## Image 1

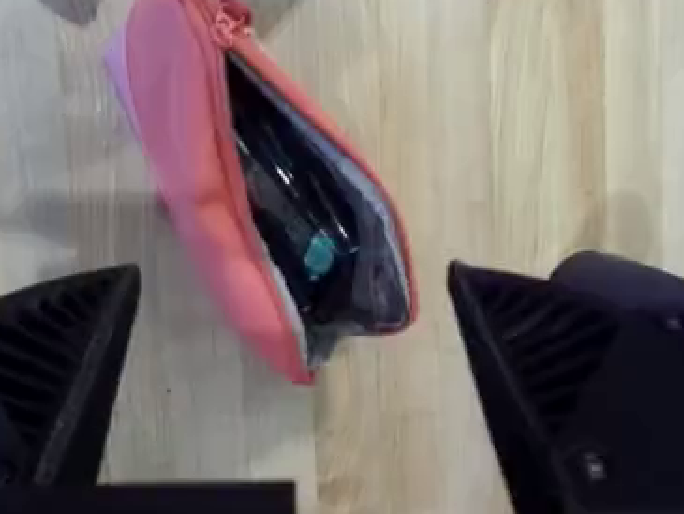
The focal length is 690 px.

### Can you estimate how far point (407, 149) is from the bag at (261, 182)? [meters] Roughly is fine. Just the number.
0.11

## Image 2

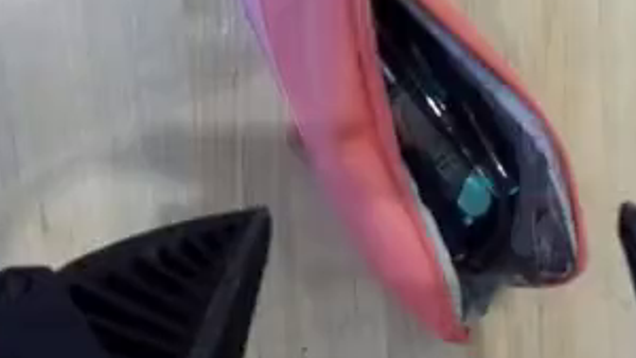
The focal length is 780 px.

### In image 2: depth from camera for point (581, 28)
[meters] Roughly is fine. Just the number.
0.43

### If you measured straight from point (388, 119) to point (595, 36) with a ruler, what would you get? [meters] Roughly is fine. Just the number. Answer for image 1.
0.16

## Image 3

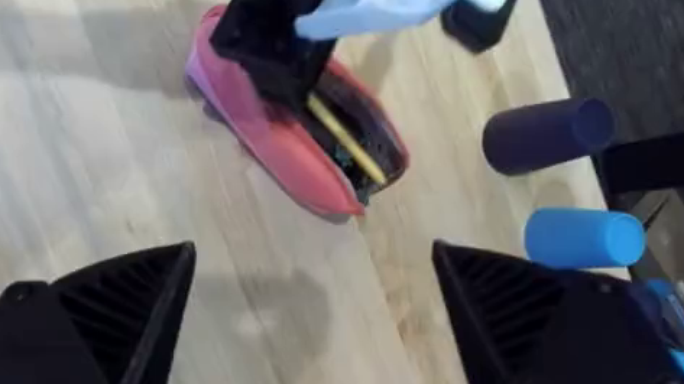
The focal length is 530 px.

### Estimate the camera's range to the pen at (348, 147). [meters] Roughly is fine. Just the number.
0.48

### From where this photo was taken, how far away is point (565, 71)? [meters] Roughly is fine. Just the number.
1.74

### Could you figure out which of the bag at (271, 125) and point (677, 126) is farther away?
point (677, 126)

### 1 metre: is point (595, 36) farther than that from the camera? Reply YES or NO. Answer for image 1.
NO

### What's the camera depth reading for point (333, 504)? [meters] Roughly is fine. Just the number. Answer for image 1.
0.47

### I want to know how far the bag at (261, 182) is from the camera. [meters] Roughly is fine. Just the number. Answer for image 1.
0.39

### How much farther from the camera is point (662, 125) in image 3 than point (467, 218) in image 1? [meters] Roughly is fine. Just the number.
1.41

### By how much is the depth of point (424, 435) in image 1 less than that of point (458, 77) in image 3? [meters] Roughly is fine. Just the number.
0.13

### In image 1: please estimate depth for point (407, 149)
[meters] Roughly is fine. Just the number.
0.45

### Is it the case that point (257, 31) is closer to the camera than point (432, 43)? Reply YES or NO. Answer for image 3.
YES

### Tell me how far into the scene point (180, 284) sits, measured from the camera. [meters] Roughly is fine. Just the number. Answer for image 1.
0.41

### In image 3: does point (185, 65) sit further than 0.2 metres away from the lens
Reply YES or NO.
YES

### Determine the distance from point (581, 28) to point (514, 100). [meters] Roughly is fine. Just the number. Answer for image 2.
0.12

